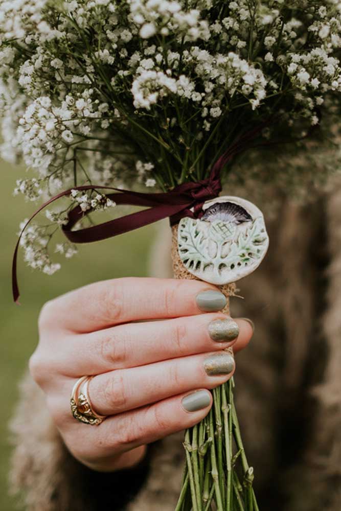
[request] Tell me how far into the scene the round ceramic pendant sits, measured from the camera. [m]
[reply] 0.290
[request] From the camera, how far is the burgundy ribbon? [m]
[reply] 0.297
[request] Depth of the burlap wrap from the viewer? [m]
[reply] 0.301
[request] Range to the gold ring at (84, 403)? [m]
[reply] 0.315
[request] Let me know the depth of the point at (246, 258). [m]
[reply] 0.287
[request] In this picture, how far from the camera is the point at (127, 172)? [m]
[reply] 0.330
